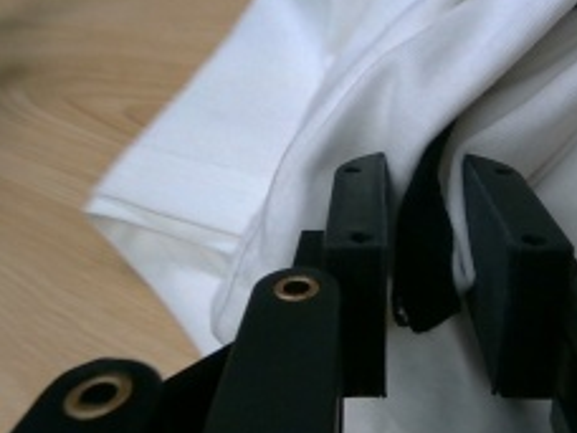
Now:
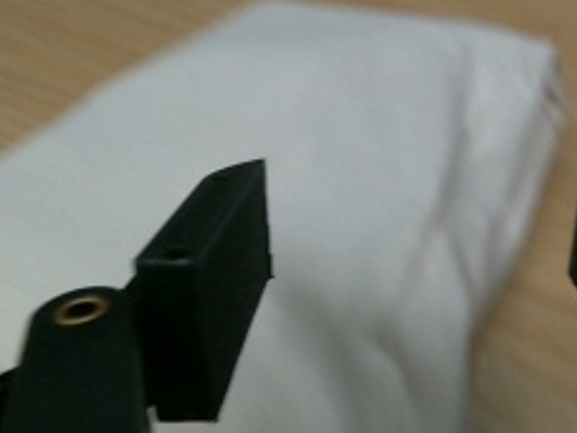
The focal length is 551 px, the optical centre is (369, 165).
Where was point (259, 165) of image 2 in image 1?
on the gripper
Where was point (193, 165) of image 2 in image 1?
out of view
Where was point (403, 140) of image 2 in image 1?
out of view
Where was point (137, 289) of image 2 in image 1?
on the gripper
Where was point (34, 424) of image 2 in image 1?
on the gripper
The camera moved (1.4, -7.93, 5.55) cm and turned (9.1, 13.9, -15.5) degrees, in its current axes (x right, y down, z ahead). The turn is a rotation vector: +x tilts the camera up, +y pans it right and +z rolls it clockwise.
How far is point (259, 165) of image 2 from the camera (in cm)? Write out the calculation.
Same point in image 1: it moves with the camera, so can't triangulate
Estimated depth ≈ 9.8 cm
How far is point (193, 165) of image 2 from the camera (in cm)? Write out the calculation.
Same point in image 1: out of view, so can't triangulate
Estimated depth ≈ 17.9 cm
